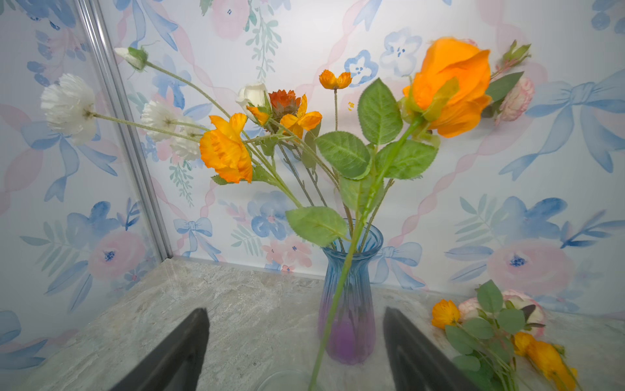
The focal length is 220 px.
Input: the move, not forward, that aims the claw at the vase at pixel (352, 334), in centimetres? Format: JSON Positive means right and up.
Output: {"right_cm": 10.0, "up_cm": -27.9}
Input: How far from the camera would you say the vase at pixel (352, 334) is, in centimetres? Format: JSON
Output: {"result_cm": 37.3}
